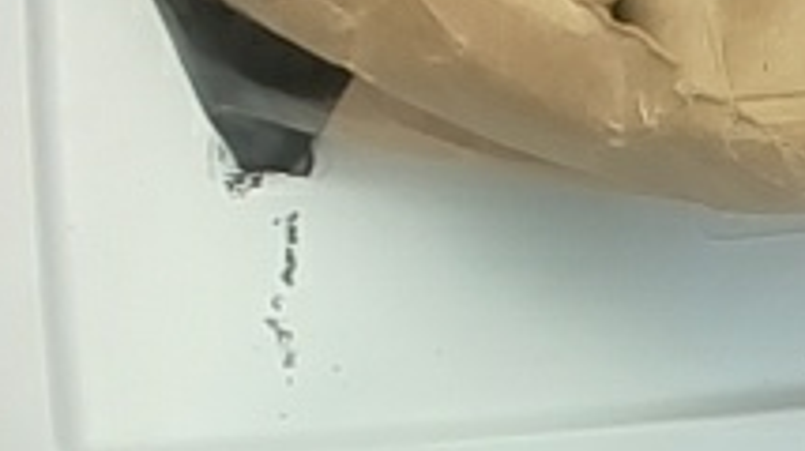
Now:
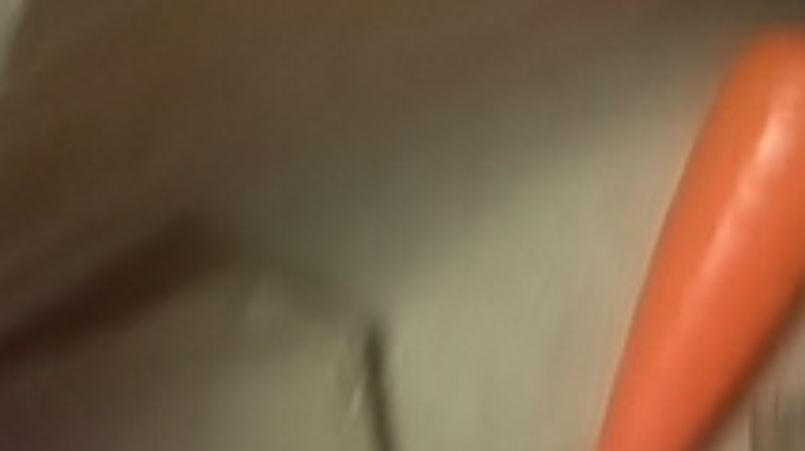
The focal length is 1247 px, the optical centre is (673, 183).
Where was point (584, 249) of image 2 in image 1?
out of view
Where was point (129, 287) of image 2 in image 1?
out of view
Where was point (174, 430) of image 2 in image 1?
out of view
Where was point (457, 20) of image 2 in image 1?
out of view
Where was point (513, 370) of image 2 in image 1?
out of view
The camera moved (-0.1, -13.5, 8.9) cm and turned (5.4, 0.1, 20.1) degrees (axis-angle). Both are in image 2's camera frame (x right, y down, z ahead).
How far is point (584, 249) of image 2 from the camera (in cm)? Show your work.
In image 1: out of view, so can't triangulate
Estimated depth ≈ 22.9 cm
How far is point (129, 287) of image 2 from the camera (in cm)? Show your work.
In image 1: out of view, so can't triangulate
Estimated depth ≈ 22.7 cm
